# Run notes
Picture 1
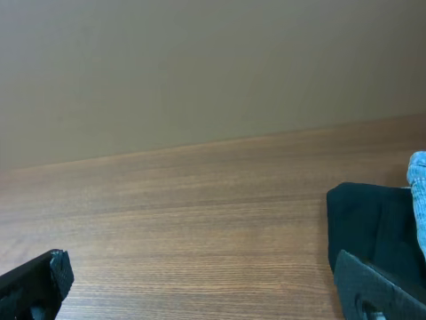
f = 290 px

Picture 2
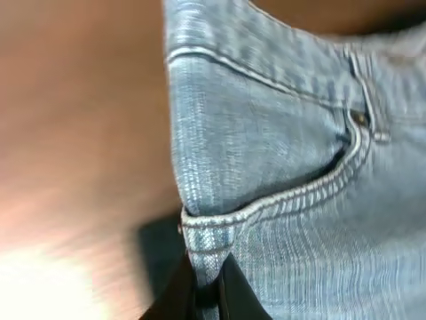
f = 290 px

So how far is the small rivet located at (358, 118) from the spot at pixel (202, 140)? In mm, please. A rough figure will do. Roughly 157 millimeters in a straight line.
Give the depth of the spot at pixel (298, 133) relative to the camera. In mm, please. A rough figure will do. Estimated at 283 millimeters.
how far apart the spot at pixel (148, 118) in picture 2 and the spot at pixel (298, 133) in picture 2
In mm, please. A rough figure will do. Just about 146 millimeters.
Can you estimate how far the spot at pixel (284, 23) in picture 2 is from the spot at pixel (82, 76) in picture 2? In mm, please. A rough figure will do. roughly 209 millimeters
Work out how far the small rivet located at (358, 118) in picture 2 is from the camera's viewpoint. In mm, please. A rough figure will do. About 288 millimeters from the camera.
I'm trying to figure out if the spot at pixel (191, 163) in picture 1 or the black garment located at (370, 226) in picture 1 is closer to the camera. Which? The black garment located at (370, 226) in picture 1 is closer.
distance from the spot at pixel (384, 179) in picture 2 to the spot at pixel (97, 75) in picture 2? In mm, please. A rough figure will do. Straight line: 303 millimeters.
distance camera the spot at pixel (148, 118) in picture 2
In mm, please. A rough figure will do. 275 millimeters or so.
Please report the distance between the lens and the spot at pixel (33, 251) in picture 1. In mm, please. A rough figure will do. 414 millimeters, roughly.
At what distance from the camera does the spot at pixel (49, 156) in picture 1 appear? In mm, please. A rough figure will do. About 706 millimeters.
